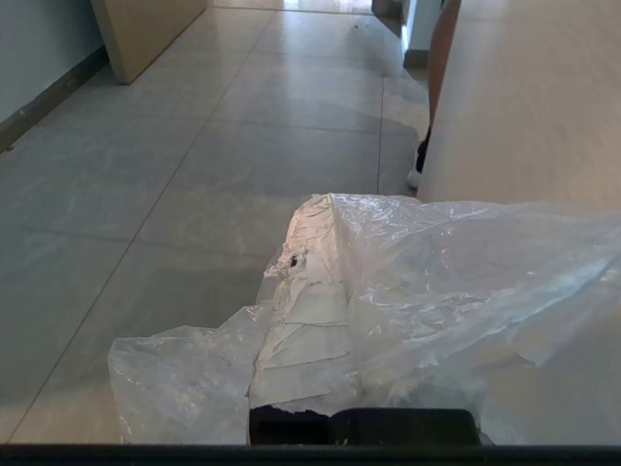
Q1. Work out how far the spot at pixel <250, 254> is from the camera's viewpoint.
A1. 1.05 m

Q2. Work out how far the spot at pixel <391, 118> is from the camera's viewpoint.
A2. 1.54 m

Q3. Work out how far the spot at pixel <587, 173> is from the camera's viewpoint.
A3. 0.22 m

